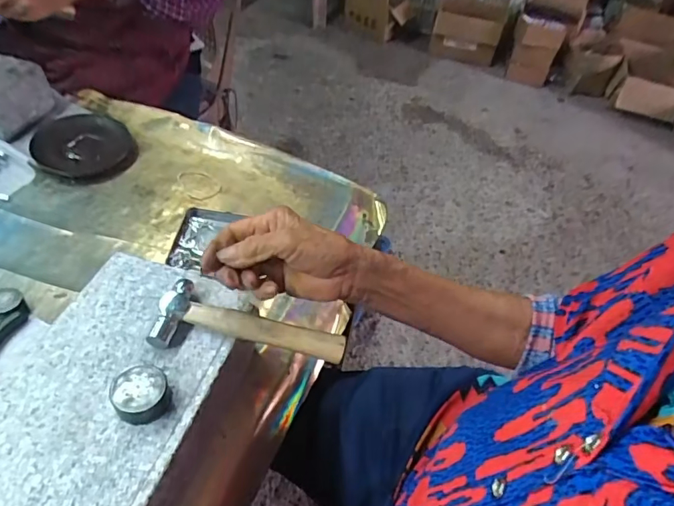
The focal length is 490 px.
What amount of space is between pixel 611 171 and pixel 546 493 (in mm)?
1686

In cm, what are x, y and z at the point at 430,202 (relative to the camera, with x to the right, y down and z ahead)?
(27.2, -14.6, 144.7)

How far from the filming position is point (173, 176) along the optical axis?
2.090 feet

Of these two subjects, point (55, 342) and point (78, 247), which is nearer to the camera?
point (55, 342)

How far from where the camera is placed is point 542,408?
276 millimetres

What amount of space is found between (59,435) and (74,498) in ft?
0.154

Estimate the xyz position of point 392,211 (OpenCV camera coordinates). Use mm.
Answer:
(158, -117, 1407)

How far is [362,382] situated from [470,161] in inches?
47.99

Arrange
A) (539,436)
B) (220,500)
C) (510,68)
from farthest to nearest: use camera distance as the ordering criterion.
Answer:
1. (510,68)
2. (220,500)
3. (539,436)

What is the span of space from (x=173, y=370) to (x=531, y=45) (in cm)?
192.2

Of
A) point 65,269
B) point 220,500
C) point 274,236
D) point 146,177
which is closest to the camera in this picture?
point 274,236

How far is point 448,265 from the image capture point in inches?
50.78

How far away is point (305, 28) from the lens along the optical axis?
2391 mm

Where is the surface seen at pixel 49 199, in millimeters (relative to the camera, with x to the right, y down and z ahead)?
(-353, -65, 598)

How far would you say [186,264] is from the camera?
1.778ft

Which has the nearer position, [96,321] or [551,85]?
[96,321]

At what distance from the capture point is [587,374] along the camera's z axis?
0.847 feet

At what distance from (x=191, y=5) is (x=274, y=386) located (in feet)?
1.949

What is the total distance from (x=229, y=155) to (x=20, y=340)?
33.5 centimetres

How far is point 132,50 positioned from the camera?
0.846 metres

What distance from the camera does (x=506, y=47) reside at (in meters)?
1.909

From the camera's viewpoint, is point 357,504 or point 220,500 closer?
point 220,500

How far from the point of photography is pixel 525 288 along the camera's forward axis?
128.5cm
